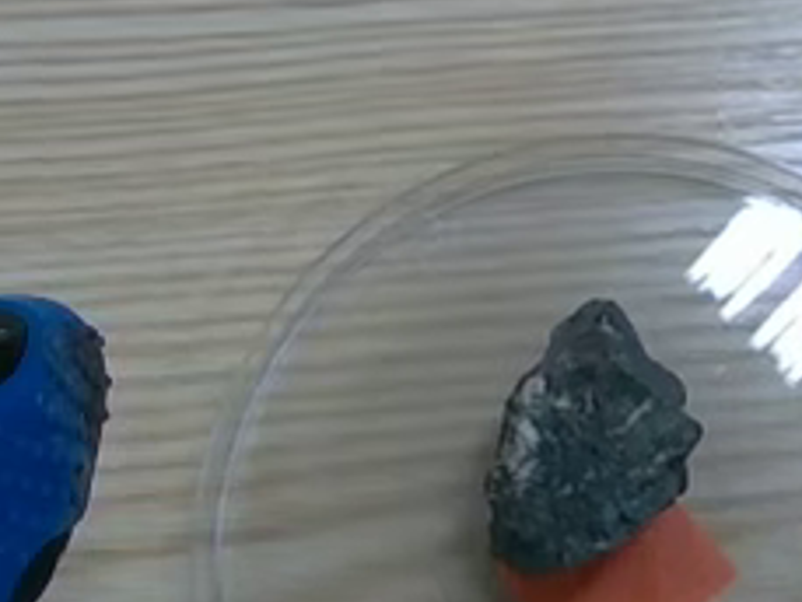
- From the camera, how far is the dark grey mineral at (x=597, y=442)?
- 14.0 cm from the camera.
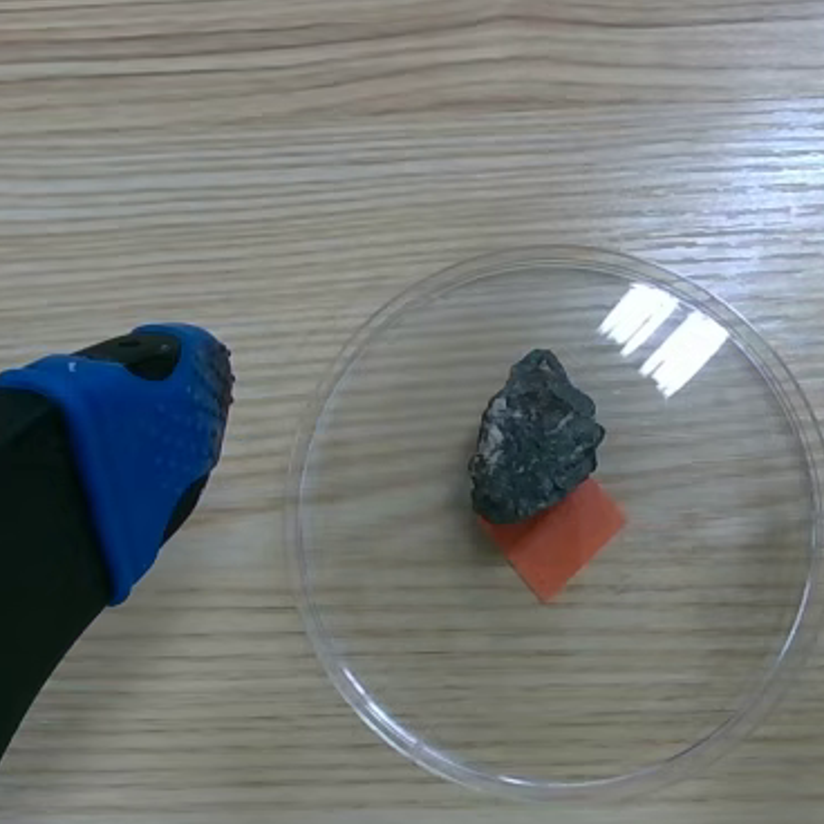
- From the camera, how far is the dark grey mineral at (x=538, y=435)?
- 14.6 cm from the camera.
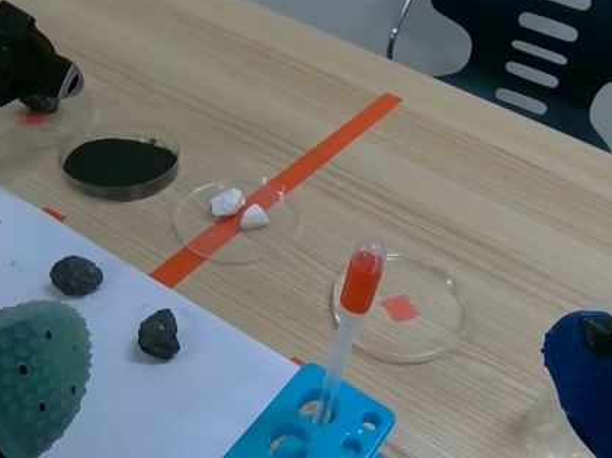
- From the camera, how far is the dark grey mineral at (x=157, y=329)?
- 33.5 cm from the camera.
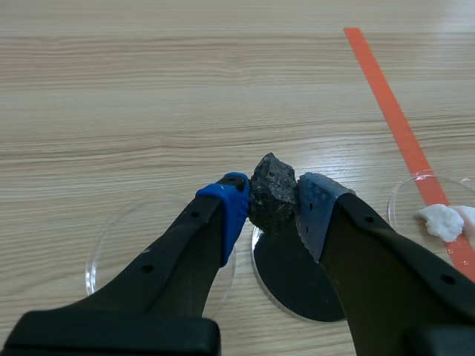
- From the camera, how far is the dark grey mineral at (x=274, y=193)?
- 13.0 cm from the camera.
